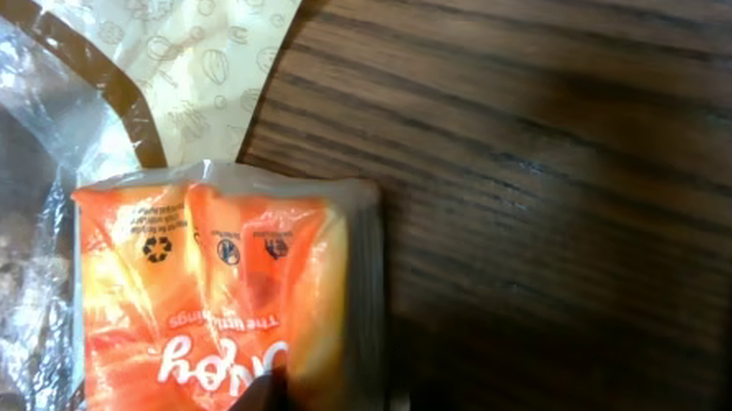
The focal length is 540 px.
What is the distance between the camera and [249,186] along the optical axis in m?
0.09

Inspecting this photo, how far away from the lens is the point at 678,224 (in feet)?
0.26

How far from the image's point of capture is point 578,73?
8.2cm

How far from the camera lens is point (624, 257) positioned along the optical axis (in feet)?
0.27

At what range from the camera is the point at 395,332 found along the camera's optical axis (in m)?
0.10

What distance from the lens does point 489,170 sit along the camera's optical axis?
9.0 centimetres

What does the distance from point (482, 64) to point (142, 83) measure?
6.0cm

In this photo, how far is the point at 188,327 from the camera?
93mm

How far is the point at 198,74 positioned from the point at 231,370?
0.173ft

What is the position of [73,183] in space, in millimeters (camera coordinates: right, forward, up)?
(-59, 106, 4)

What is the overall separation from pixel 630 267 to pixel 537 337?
0.02 meters

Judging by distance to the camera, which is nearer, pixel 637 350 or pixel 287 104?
pixel 637 350

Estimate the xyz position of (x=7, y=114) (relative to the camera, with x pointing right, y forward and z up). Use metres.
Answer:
(-0.067, 0.097, 0.017)

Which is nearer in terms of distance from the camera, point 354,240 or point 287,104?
point 354,240

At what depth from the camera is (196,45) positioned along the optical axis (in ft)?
0.30

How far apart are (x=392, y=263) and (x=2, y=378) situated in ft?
0.29

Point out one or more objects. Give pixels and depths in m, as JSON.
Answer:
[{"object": "orange snack packet", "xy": [214, 308], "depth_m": 0.090}, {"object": "beige pastry bag", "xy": [170, 73], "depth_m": 0.095}]
